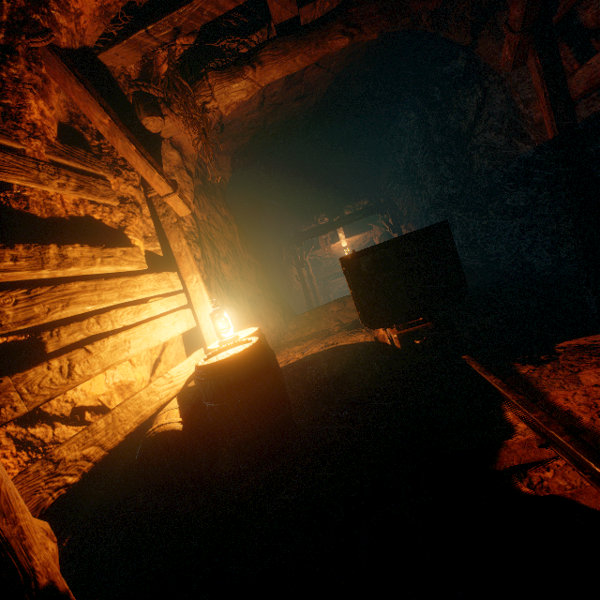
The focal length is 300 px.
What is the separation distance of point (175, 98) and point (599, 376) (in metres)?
4.44

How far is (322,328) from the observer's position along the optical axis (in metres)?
6.93

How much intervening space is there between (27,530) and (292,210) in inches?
445

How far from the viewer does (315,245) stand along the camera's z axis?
47.5ft

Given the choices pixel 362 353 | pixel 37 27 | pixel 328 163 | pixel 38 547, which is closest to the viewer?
pixel 38 547

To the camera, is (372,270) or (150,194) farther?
(150,194)

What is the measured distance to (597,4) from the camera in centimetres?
256

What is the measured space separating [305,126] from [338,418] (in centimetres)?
649

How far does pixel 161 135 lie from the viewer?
370 centimetres

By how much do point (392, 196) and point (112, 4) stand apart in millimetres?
9793

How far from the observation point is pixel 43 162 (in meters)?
2.41

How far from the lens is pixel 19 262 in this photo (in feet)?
6.48

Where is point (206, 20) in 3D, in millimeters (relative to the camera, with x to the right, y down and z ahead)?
(-921, -2764, 2963)

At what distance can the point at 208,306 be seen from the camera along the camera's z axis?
3707 mm

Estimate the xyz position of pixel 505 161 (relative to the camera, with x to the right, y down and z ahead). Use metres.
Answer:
(3.43, -2.30, 5.00)

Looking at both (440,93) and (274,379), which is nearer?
(274,379)

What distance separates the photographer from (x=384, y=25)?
3.21 m

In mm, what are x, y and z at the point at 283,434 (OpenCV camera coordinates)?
(-141, 1157, 2580)

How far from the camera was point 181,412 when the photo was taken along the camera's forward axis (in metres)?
2.70

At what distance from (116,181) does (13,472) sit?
8.93 ft

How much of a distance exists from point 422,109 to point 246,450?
324 inches

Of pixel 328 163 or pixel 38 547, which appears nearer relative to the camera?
pixel 38 547

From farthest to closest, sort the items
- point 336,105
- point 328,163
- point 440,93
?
point 328,163
point 336,105
point 440,93
